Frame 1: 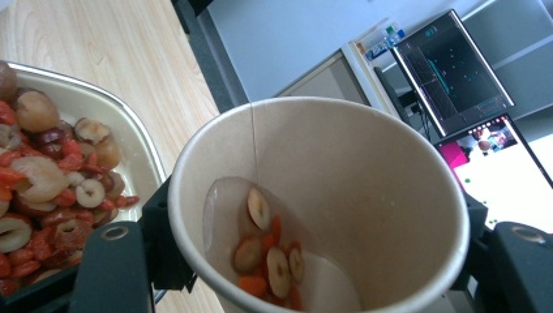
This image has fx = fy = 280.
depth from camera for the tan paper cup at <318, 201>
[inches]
About 4.9 inches.

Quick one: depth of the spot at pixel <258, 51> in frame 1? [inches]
About 63.3 inches.

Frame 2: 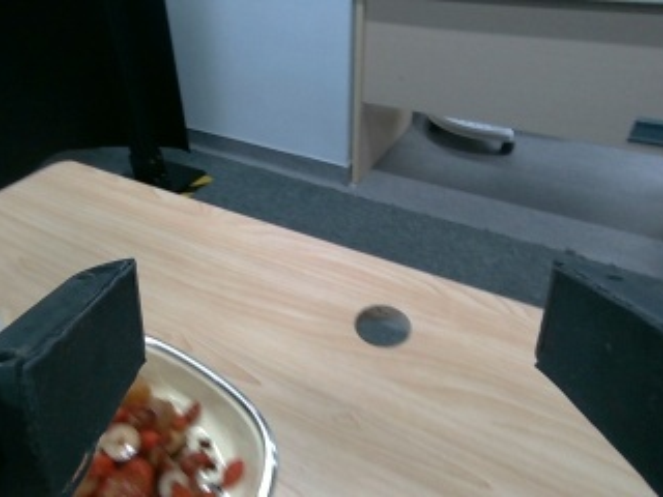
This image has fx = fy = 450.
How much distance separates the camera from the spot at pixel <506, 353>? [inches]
About 15.1 inches.

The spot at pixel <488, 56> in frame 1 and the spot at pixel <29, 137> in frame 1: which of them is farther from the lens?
The spot at pixel <488, 56> in frame 1.

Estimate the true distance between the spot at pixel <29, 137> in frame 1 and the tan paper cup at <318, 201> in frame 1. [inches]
About 5.8 inches.

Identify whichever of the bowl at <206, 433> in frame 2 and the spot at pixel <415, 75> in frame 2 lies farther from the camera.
The spot at pixel <415, 75> in frame 2.

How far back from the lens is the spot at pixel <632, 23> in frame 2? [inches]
About 43.0 inches.

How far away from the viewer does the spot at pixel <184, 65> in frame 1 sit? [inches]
About 18.6 inches.

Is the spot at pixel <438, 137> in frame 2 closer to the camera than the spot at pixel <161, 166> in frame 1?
No.

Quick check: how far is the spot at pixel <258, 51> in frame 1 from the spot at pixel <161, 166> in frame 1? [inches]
About 60.6 inches.

